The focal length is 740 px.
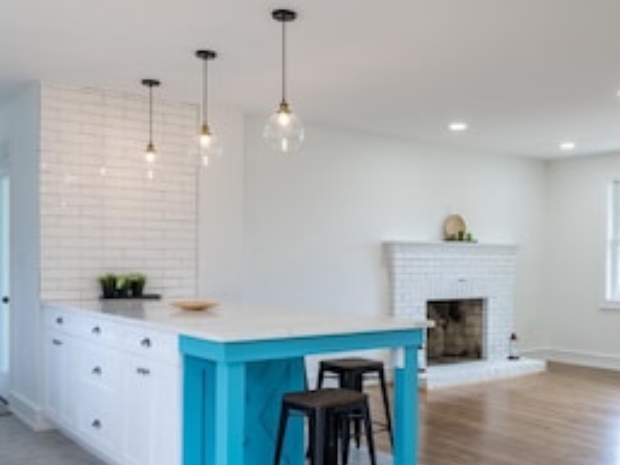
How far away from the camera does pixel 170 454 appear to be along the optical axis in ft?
11.4

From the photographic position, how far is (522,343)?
8.43 meters

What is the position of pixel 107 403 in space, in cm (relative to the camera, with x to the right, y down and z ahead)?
(-109, 95, 419)

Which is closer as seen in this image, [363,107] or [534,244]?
[363,107]

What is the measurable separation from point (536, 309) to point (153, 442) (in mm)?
6052

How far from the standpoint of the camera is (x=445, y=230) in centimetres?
781

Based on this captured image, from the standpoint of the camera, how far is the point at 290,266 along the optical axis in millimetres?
6808

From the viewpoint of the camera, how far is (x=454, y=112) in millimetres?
6061

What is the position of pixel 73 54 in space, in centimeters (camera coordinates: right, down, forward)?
(-138, -106, 468)

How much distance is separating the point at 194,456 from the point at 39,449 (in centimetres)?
182

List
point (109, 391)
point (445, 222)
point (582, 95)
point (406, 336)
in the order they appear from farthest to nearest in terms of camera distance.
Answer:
point (445, 222) → point (582, 95) → point (109, 391) → point (406, 336)

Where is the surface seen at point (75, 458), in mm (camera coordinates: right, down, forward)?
(-1353, 1347, 4484)

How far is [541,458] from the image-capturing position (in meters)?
4.29

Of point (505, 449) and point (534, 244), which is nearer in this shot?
point (505, 449)

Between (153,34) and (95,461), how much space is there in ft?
8.06

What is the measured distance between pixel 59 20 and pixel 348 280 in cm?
387

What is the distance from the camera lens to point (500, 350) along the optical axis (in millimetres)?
7768

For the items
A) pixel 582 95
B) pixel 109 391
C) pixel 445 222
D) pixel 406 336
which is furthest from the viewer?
pixel 445 222

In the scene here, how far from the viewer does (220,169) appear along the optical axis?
611cm

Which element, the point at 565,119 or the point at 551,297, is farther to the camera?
the point at 551,297

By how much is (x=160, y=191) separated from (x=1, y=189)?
1504 mm

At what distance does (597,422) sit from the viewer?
5.19 metres

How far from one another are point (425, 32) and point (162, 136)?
2.58m
